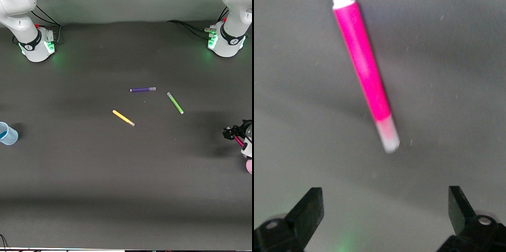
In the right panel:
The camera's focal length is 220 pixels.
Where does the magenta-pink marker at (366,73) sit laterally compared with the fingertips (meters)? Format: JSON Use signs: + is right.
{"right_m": -0.016}

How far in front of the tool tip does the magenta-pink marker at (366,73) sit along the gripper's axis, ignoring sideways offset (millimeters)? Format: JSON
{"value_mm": 11}

